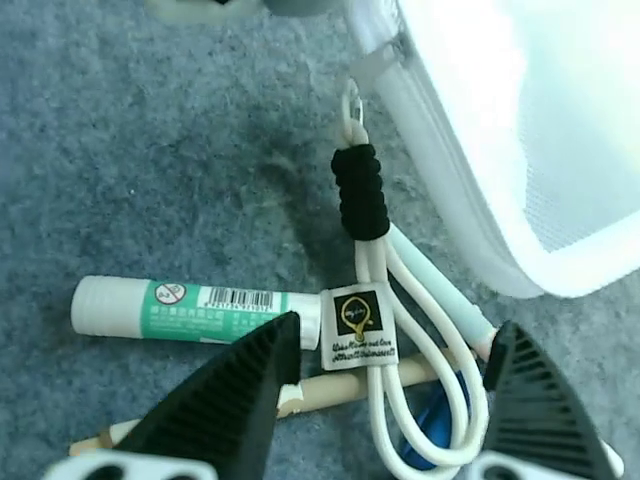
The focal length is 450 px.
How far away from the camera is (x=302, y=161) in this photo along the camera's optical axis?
7.29 inches

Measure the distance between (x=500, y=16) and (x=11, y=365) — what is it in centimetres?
22.3

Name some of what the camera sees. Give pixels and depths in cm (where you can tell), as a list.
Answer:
- pencil [350, 380]: 16.2 cm
- zip cord [361, 195]
- glue stick [190, 308]: 14.9 cm

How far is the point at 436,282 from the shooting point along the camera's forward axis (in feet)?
0.571

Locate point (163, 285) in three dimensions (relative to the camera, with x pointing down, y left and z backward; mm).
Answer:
(15, 57, -153)

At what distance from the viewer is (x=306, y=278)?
6.89 inches

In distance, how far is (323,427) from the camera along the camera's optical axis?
0.165 m

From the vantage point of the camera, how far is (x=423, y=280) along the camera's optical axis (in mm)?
174

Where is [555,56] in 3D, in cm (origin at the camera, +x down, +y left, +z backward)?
(-7.7, -9.3, -18.8)

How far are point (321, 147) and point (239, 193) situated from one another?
3.9cm

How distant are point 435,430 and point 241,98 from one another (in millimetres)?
150

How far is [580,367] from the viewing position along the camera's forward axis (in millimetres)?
185

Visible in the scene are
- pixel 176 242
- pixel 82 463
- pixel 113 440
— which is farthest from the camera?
pixel 176 242

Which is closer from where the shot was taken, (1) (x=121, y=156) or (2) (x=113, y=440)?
(2) (x=113, y=440)

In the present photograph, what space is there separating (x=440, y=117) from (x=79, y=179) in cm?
13.3

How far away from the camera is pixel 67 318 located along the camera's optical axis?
160 mm

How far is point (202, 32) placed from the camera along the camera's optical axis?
0.627 feet

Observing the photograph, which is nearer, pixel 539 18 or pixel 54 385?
pixel 54 385
